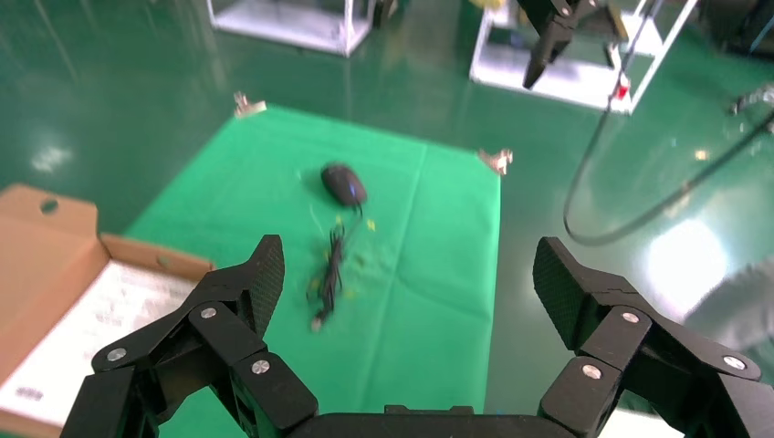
Tell me the coordinates of the mouse in the camera's frame of reference, where the axes are x right, y down, z forward, in centimeters. Answer: (-8.3, -7.5, 73.3)
